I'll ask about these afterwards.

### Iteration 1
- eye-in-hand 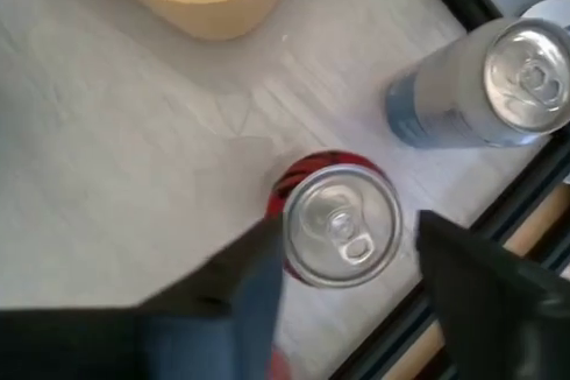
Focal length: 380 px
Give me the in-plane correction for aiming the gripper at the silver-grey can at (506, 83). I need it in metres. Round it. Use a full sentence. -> Lining the jaws up with the silver-grey can at (506, 83) requires a translation of 0.08 m right and 0.03 m up.

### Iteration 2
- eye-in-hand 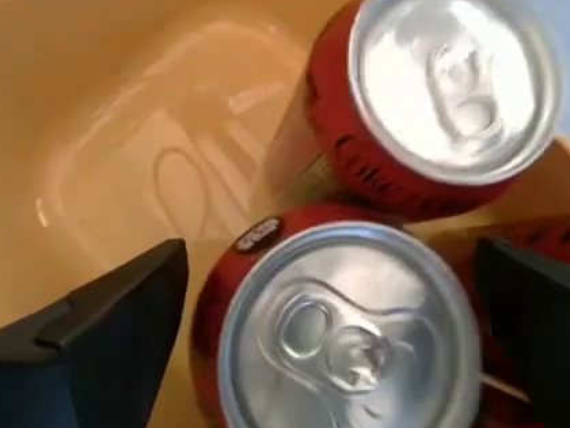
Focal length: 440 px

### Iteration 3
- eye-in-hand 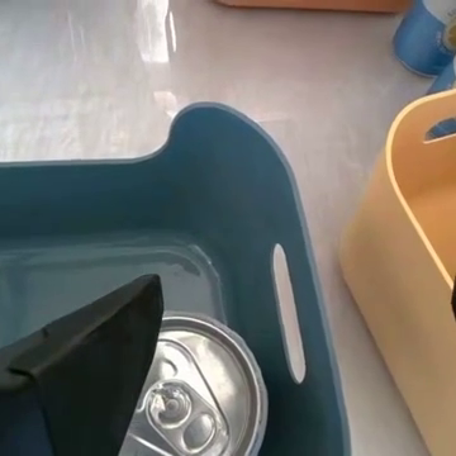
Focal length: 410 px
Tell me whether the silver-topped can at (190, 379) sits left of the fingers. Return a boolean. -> True

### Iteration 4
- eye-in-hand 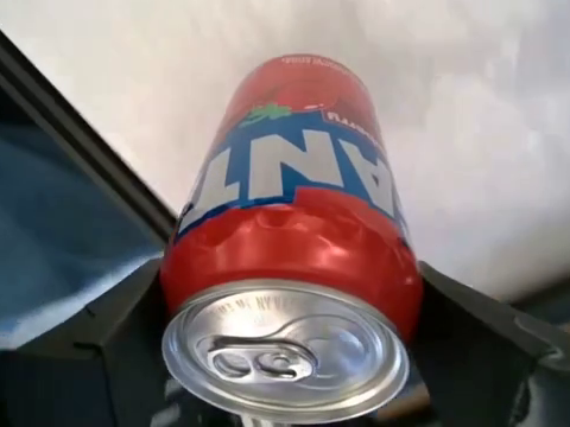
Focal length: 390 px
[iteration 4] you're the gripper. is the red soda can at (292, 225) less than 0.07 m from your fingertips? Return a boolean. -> True
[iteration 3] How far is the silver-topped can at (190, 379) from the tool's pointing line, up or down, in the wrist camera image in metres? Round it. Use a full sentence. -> The TCP, moving up or down in the tool frame to center on the silver-topped can at (190, 379), needs to go 0.03 m down.
